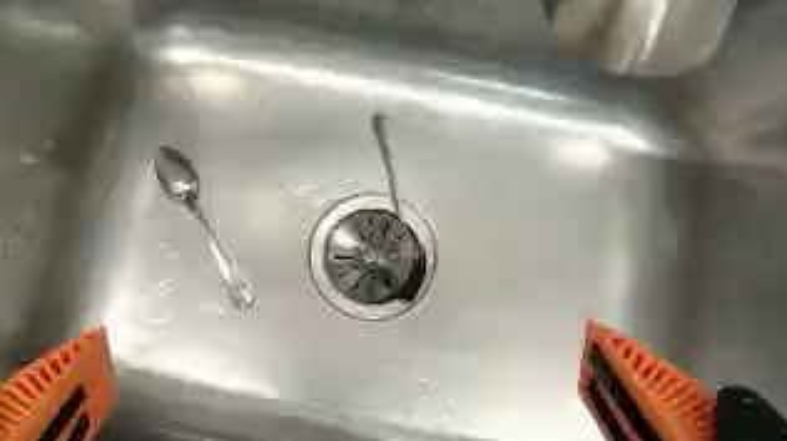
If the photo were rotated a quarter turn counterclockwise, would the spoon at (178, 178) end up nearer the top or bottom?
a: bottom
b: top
a
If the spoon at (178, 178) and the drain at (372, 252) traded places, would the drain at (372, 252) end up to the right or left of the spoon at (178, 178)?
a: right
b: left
b
